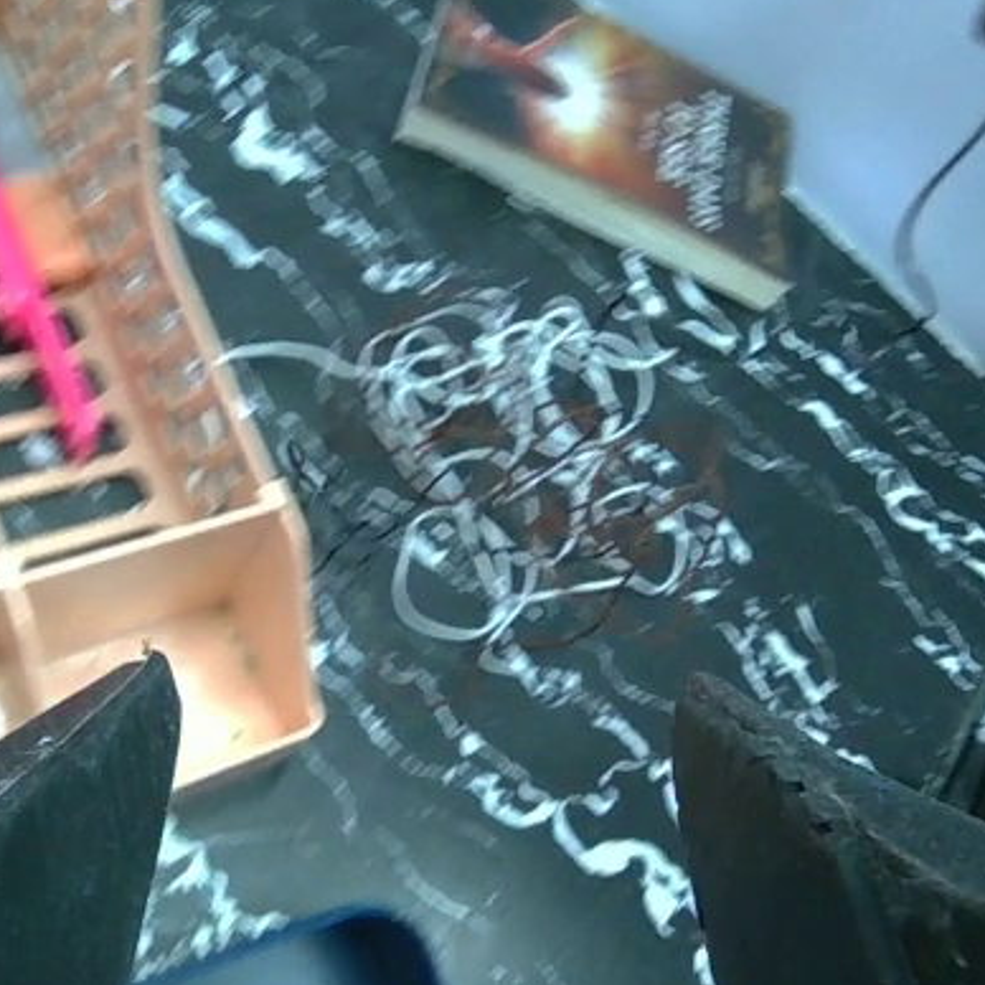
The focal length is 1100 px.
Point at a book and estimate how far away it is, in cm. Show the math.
Pixel: (559, 107)
Edges: (434, 32), (783, 202)
Span in the image = √((783 - 434)² + (202 - 32)²) = 388 px
True span ≈ 20.6 cm
Depth = focal length · true span / span in the image = 1100 · 20.6 / 388 = 58.4 cm
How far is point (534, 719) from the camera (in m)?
0.434
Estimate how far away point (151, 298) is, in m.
0.372
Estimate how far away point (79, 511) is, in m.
0.397
